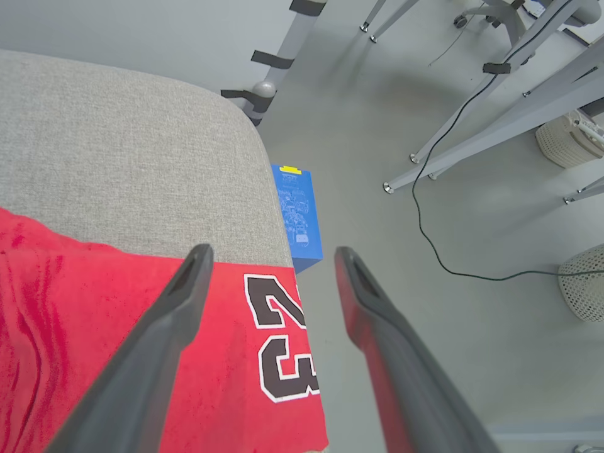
Input: Figure out whether point [58, 224] or the garment at [80, 314] is nearer the camera.
Output: the garment at [80, 314]
Input: Estimate how far from the lens point [249, 187] is.
Output: 30.8cm
Input: which one closer to camera, point [136, 38] or point [107, 110]?
Output: point [107, 110]
Input: Check whether point [500, 179] lies at a greater depth than point [78, 301].
Output: yes
